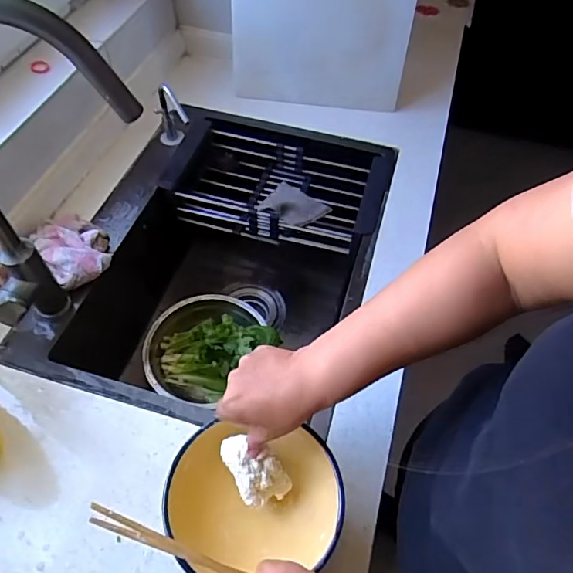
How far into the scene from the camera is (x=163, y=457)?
1.825 feet

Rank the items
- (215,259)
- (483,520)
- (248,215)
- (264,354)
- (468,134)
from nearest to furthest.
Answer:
(483,520)
(264,354)
(248,215)
(215,259)
(468,134)

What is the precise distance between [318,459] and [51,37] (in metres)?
0.47

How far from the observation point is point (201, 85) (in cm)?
101.1

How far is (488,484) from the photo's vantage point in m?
0.28

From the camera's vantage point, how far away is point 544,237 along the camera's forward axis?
339mm

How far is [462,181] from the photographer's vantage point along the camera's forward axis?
6.258 ft

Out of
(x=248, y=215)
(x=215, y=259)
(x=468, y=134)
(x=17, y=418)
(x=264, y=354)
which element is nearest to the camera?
(x=264, y=354)

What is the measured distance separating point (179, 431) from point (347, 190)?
1.824 feet

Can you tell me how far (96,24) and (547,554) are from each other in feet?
3.07

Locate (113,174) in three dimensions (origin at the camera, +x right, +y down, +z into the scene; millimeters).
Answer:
(-302, -196, 849)

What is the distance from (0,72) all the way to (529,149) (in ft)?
6.00

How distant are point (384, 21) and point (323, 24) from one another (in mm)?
124

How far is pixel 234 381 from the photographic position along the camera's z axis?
43.8cm

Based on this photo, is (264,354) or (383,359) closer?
(383,359)

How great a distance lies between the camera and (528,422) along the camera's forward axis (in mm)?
258

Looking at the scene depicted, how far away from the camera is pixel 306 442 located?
527 millimetres

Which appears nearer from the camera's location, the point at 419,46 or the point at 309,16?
the point at 309,16

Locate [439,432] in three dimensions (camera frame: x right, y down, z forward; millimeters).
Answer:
(143, 136, 453)

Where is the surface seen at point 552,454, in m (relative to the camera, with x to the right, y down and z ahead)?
(0.130, 0.082, 0.237)

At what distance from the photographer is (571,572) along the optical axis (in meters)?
0.21

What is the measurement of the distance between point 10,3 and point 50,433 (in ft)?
1.46

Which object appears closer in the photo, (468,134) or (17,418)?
(17,418)
